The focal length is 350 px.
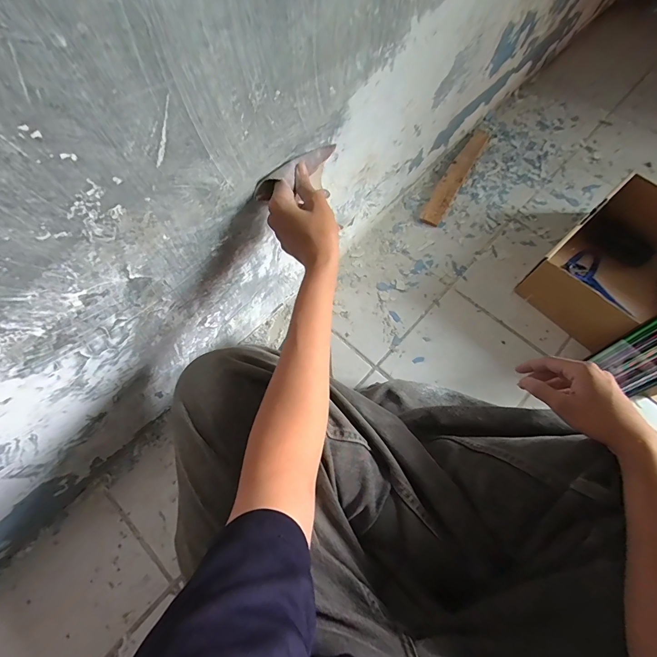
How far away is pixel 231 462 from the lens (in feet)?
1.07

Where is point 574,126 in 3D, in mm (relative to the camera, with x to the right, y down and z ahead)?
(538, -443, 773)

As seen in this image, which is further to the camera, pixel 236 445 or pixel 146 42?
pixel 236 445

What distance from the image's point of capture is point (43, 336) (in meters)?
0.29

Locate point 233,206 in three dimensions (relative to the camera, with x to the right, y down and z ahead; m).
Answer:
(-0.097, -0.124, 0.360)

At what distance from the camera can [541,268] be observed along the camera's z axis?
1.760ft

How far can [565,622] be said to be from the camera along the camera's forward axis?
30.7 cm

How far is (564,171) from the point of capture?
721 millimetres

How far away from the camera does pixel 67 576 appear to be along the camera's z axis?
471 mm

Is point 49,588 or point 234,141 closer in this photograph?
point 234,141

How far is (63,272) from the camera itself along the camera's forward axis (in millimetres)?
268

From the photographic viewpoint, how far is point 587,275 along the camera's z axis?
2.027 feet

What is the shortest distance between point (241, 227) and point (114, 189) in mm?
152

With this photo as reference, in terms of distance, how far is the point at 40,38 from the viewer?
0.17m

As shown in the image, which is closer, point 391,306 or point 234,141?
point 234,141

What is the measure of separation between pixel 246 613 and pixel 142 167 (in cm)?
28.4

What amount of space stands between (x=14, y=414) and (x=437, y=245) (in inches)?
25.23

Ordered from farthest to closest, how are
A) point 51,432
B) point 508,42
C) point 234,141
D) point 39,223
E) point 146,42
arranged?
1. point 508,42
2. point 51,432
3. point 234,141
4. point 39,223
5. point 146,42

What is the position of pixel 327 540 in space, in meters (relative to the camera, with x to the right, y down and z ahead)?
(-0.001, 0.212, 0.353)

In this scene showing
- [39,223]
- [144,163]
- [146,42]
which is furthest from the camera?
[144,163]

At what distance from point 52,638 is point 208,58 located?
66.8 cm

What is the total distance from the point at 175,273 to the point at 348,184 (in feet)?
0.93

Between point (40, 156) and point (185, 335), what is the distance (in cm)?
26.7
